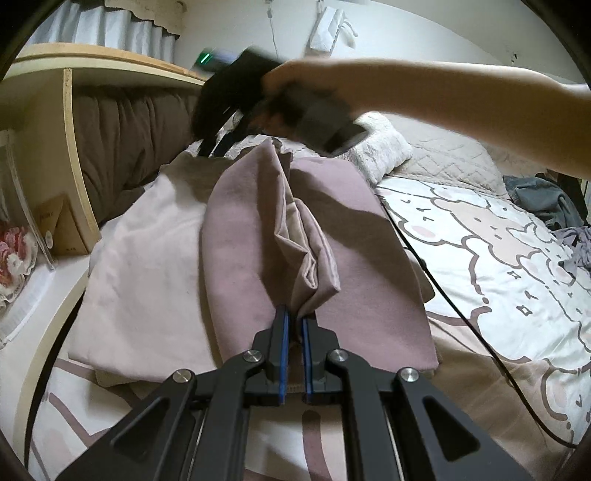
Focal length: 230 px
At what distance from the camera does the point at [446, 322] appear (inches)? Round it. Number only.
8
The point at [414, 133] closer than 45 inches to the lens? Reply YES or NO.
YES.
I'd like the distance from the camera to the point at [338, 325]. Use inches. Round it. Number only.
5
